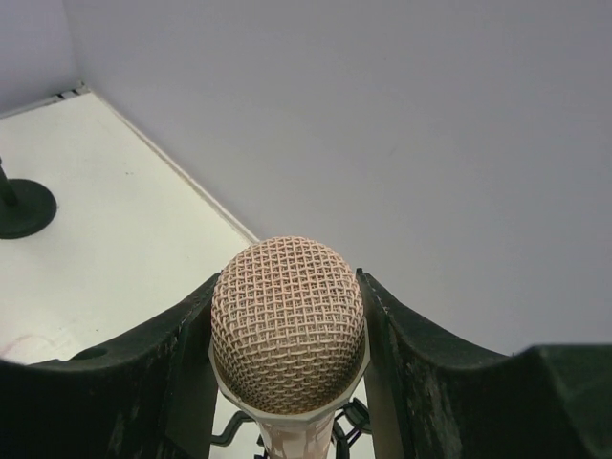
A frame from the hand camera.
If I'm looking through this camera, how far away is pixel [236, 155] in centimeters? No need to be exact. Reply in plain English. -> About 61 cm.
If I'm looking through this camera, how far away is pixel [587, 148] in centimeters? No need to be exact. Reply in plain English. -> About 31 cm.
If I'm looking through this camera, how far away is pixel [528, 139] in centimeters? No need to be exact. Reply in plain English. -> About 34 cm.
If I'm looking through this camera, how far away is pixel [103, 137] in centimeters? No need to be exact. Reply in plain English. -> About 72 cm.
